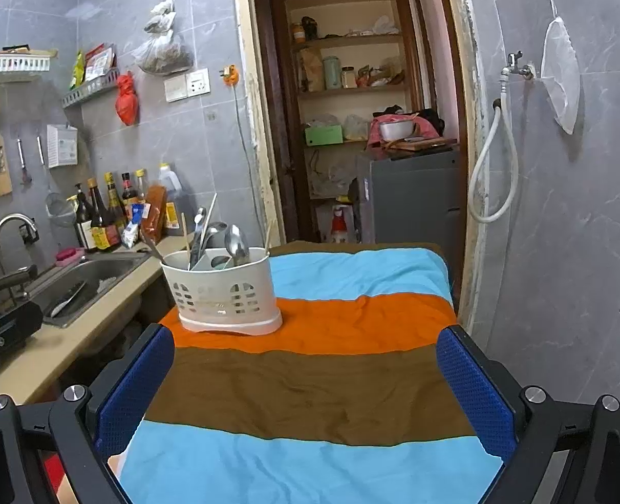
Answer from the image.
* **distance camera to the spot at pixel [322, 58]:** 1949mm
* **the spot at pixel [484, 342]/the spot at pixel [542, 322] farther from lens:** the spot at pixel [484, 342]
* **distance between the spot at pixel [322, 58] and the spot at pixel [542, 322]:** 2098mm
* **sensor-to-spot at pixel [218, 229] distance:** 533mm
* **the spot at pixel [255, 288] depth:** 462mm
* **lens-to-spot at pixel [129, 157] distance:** 1016mm
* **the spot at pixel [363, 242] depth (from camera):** 1762mm
